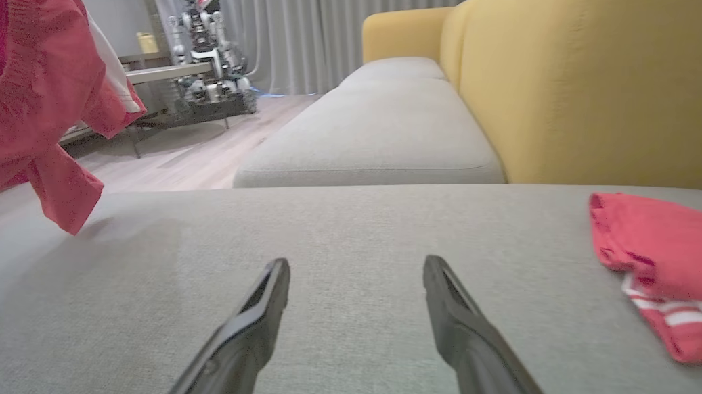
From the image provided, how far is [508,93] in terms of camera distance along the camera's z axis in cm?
69.0

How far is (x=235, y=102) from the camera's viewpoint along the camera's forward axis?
2.82m

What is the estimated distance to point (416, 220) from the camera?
0.35 meters

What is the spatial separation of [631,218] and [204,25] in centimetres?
300.7

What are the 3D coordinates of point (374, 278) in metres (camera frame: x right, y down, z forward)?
(0.020, 0.067, 0.273)

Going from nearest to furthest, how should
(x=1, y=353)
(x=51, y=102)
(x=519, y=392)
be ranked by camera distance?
(x=519, y=392) → (x=1, y=353) → (x=51, y=102)

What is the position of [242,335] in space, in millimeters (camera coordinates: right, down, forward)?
(-26, 33, 79)

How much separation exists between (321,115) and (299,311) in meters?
0.75

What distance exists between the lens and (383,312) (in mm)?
241

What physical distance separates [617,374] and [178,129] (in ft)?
9.55

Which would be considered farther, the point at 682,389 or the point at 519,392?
the point at 682,389

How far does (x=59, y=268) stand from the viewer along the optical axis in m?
0.34

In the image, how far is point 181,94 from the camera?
9.272ft

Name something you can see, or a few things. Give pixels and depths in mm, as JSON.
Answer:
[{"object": "fabric", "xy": [5, 103], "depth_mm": 270}, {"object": "yellow backrest", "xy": [594, 69], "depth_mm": 472}]

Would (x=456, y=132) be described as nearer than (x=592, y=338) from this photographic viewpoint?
No

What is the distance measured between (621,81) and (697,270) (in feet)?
1.22

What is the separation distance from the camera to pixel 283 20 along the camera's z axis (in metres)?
3.45

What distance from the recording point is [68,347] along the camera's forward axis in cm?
24.0
